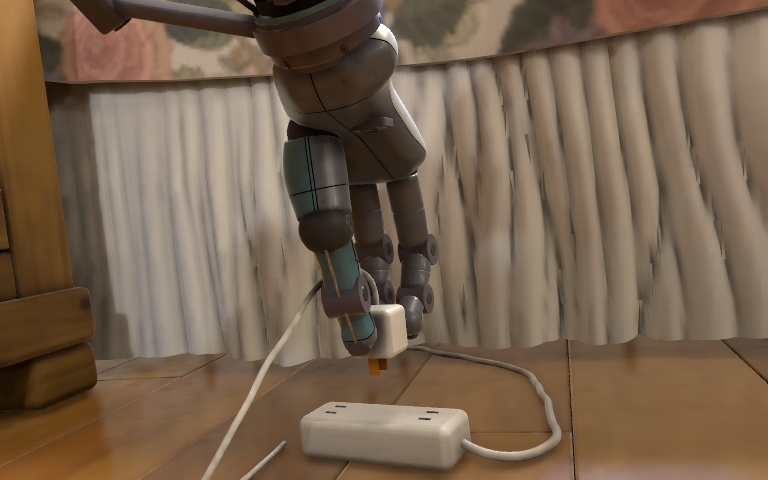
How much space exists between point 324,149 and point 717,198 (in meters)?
0.381

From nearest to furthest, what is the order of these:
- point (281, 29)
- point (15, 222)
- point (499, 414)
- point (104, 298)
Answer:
point (281, 29), point (499, 414), point (15, 222), point (104, 298)

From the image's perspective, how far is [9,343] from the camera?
22.72 inches

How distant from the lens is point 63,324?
641 millimetres

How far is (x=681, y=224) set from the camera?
21.83 inches

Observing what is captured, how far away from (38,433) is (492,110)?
51.2 centimetres

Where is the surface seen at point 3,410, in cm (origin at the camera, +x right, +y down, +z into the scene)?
(-38.6, 17.3, 62.3)

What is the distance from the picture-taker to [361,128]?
1.101 ft

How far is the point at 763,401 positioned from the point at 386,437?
26.1cm

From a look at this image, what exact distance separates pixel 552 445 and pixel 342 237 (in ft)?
0.605

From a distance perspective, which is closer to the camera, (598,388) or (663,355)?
(598,388)

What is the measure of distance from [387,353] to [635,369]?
265 mm

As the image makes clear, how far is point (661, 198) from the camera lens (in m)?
0.572

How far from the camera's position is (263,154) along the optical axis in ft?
2.184

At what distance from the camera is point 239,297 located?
2.235ft

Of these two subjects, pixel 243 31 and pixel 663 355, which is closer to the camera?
pixel 243 31

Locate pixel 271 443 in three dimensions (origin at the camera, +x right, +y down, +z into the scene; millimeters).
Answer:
(-82, 149, 450)

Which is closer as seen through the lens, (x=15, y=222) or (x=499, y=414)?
(x=499, y=414)

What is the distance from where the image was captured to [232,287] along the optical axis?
0.688 meters

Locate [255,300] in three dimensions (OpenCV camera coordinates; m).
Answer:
(-0.144, 0.068, 0.688)

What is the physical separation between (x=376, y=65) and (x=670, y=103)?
0.372 metres

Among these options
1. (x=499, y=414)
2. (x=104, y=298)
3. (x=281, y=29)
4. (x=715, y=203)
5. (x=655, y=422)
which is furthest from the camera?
(x=104, y=298)

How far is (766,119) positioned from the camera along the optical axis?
1.708ft
